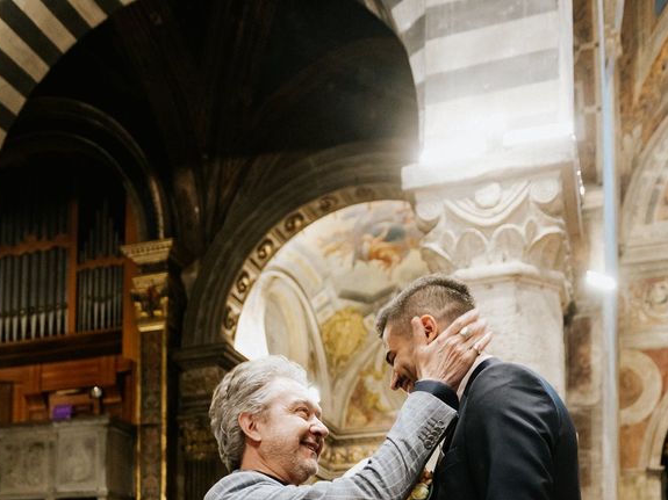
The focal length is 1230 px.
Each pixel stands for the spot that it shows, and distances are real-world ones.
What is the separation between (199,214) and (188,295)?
0.86 metres

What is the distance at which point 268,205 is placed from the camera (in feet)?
40.8

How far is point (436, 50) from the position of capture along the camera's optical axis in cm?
549

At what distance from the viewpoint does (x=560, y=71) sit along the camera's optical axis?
17.1ft

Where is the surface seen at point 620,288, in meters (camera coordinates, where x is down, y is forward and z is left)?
(0.36, 11.44, -2.67)

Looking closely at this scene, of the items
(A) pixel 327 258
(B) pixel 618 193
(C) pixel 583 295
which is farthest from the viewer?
(A) pixel 327 258

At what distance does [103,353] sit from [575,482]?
37.2ft

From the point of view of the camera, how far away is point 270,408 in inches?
108

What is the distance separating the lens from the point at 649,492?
1102 centimetres

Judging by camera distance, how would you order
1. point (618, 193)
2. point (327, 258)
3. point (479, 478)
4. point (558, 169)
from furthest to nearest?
point (327, 258) > point (618, 193) > point (558, 169) > point (479, 478)

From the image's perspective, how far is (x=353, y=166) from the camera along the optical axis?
1216cm

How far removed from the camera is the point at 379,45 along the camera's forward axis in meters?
12.2

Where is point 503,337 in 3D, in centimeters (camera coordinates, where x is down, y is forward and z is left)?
(35, 491, -68)

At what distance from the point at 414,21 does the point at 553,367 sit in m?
1.89

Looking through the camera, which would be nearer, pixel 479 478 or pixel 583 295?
pixel 479 478

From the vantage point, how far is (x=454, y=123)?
17.4 ft

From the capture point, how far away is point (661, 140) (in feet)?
38.1

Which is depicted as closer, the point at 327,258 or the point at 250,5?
the point at 250,5

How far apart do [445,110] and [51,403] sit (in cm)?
953

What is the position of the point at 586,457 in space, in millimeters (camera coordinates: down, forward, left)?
(1100, 6506, -1334)

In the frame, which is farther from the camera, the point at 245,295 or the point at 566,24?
the point at 245,295

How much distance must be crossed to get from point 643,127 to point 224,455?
938cm

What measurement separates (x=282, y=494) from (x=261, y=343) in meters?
10.7
